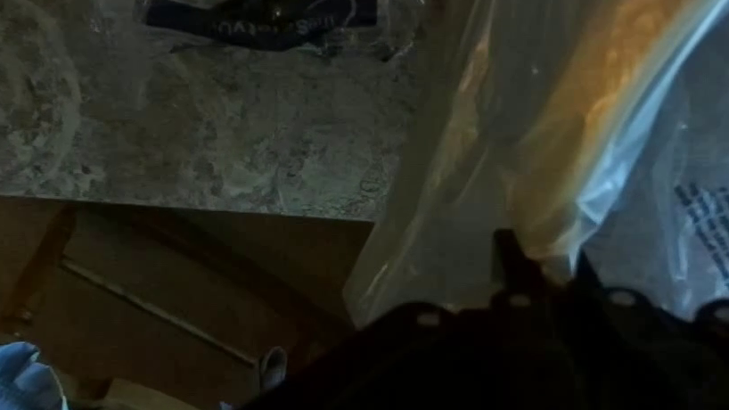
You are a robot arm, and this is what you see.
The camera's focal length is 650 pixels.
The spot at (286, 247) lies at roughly 1027 mm from the camera.
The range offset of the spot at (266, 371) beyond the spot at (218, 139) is 410 mm.
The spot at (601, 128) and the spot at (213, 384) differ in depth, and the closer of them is the spot at (601, 128).
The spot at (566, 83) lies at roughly 143 mm from the camera.
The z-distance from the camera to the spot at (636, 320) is 117 mm.
